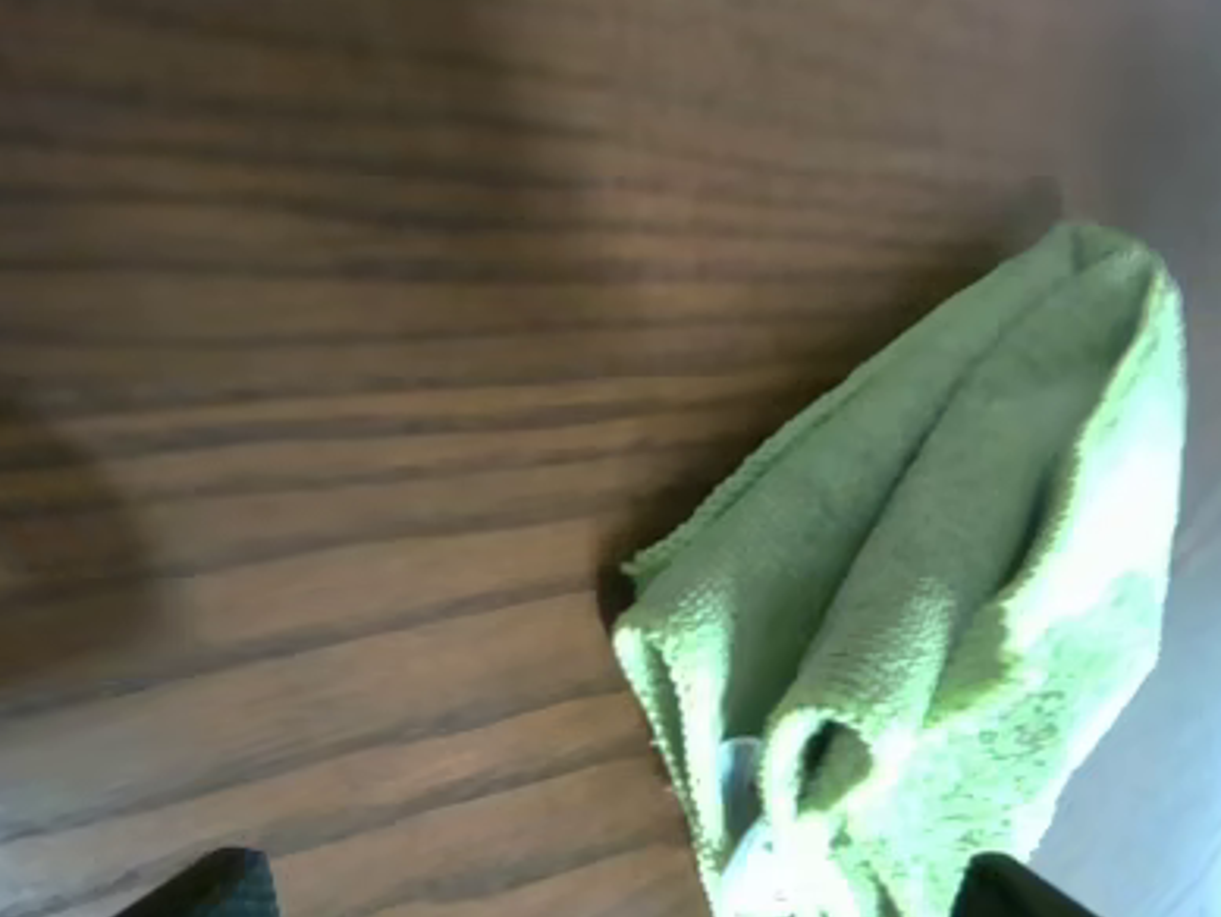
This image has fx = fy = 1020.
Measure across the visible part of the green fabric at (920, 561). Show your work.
Actual size ≈ 16.4 cm
Edge pixels: (713, 915), (1114, 233)
Apparent size = sqrt((1114 - 713)^2 + (915 - 233)^2) = 791 px
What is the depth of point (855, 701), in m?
0.146
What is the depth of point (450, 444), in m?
0.139
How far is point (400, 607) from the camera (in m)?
0.139
